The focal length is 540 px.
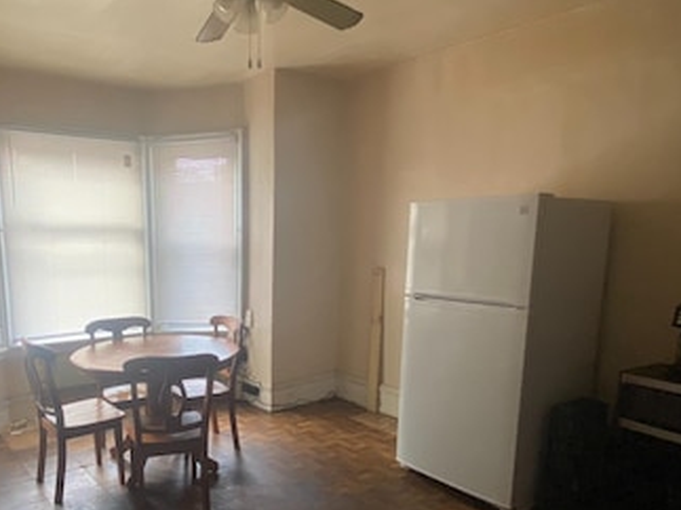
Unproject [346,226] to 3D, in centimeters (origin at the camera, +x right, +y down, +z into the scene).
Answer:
(-1, -20, 449)

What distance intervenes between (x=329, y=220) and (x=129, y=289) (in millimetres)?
1728

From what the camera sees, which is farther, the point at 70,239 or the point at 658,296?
the point at 70,239

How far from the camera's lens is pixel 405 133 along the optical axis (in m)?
4.14

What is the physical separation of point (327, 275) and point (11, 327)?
97.1 inches

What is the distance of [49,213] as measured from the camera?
3754mm

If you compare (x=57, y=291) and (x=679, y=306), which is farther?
(x=57, y=291)

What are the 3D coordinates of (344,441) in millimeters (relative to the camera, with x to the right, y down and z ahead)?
(4, 1279, 3572)

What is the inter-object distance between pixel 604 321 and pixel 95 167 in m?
3.55

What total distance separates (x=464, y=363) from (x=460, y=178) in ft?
4.66

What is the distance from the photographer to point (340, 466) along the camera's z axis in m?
3.17

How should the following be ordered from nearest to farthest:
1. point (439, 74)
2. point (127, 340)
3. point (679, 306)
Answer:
point (679, 306), point (127, 340), point (439, 74)

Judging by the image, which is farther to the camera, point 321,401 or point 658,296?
point 321,401

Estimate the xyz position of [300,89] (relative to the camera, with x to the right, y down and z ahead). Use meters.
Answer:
(-0.36, -1.18, 4.18)

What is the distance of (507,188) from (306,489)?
216cm

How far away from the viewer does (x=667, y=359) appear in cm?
301

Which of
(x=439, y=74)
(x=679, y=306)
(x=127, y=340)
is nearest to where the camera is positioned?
(x=679, y=306)

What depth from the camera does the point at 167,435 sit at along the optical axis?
2492 millimetres

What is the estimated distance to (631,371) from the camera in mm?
2707

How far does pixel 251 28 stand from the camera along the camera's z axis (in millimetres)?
2467

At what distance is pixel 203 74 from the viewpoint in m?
4.02

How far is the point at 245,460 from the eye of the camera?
314 cm

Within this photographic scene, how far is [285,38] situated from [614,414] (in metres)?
2.73
